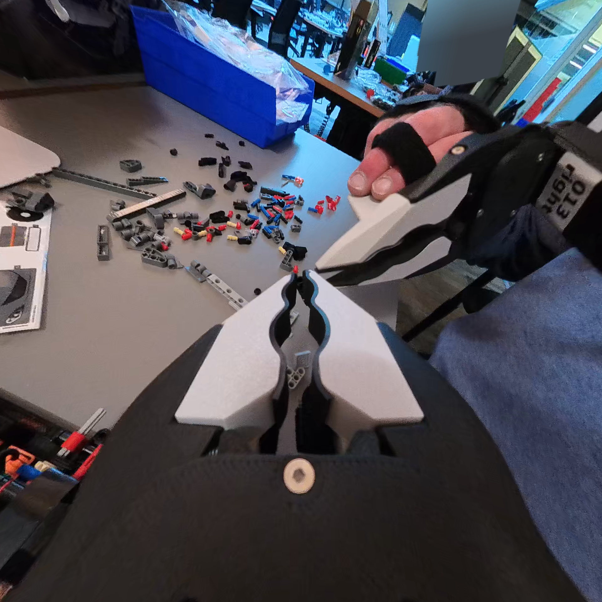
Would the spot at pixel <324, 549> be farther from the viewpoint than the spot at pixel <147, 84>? No
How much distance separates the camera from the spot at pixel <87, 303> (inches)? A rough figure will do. 8
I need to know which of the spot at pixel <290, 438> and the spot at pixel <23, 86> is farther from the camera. spot at pixel <23, 86>
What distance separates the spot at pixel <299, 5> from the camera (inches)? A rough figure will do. 95
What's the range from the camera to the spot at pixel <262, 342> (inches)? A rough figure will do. 3
